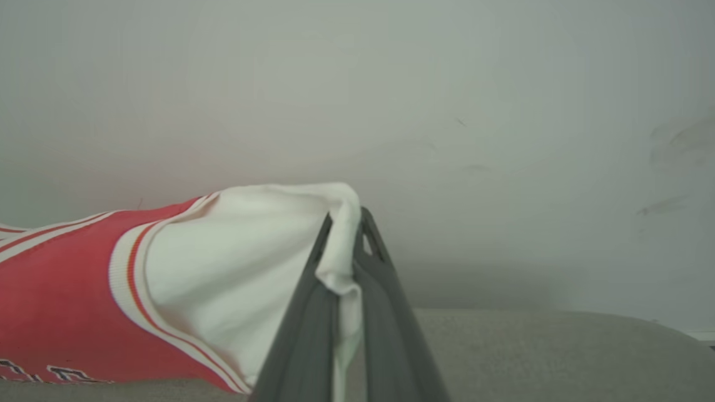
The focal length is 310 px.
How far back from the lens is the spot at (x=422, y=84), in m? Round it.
around 0.25 meters

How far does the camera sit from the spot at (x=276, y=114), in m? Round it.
around 0.27 meters

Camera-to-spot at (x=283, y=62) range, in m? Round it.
around 0.24 meters

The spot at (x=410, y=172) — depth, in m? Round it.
around 0.31 meters

